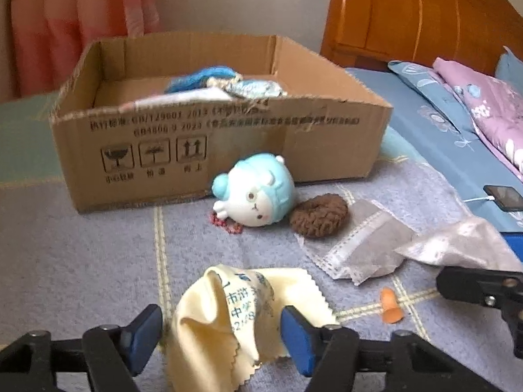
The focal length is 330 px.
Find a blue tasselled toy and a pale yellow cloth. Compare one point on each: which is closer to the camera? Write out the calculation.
Blue tasselled toy: at (257, 192), depth ≈ 19.4 cm
Pale yellow cloth: at (223, 330), depth ≈ 13.2 cm
Compare the depths: 13.2 < 19.4
Answer: pale yellow cloth
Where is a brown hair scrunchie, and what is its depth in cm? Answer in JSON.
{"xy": [320, 216], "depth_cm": 19.6}
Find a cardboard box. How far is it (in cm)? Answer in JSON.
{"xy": [150, 154], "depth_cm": 20.1}
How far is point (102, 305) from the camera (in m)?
0.173
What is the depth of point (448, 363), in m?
0.070
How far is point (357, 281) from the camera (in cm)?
18.5
